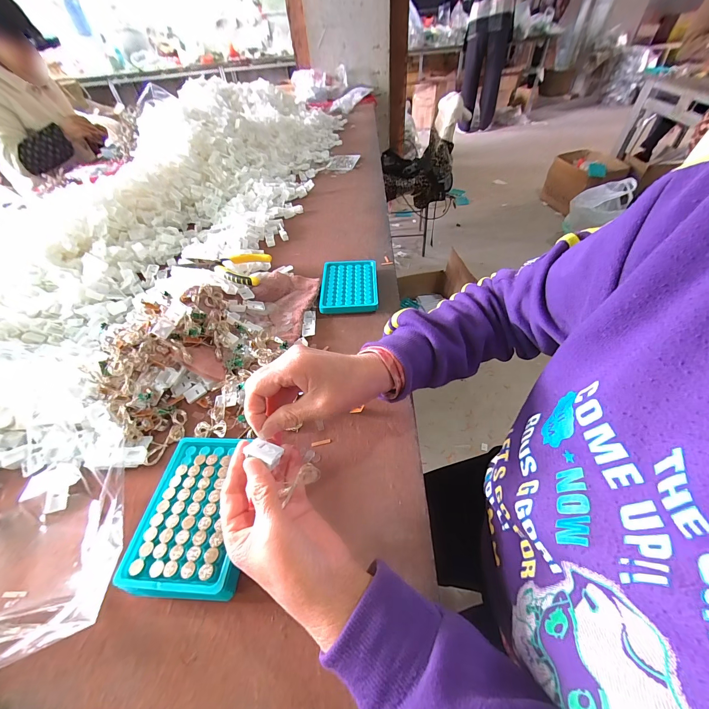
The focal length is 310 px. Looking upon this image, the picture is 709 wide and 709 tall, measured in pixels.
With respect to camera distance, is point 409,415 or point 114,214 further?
point 114,214

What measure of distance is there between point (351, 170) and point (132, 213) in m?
0.63

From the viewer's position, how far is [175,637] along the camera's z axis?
25.4 centimetres

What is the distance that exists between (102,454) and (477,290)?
46.7cm

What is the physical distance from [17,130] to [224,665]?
2000 mm

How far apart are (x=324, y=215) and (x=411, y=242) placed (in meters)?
1.37

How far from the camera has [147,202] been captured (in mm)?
744

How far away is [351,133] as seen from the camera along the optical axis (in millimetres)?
1265

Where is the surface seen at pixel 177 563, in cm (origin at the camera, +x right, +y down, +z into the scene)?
(-14.8, 17.5, 25.8)

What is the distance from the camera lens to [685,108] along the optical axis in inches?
62.91

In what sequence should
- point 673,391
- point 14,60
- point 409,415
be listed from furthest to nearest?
point 14,60 → point 409,415 → point 673,391

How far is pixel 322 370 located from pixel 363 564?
17.8cm

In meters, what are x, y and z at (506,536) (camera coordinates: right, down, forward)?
(0.143, 0.172, 0.290)

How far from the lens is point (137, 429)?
0.37 meters

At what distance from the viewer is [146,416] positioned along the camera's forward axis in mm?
384

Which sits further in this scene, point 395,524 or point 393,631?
point 395,524

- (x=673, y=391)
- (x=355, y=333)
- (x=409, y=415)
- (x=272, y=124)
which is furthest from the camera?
(x=272, y=124)

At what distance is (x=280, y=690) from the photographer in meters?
0.23

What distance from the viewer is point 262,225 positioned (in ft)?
2.37

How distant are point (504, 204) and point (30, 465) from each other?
2796 mm

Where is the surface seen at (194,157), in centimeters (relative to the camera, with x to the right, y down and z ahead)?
(-45.5, -56.2, 87.7)

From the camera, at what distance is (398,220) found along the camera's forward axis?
7.042 ft
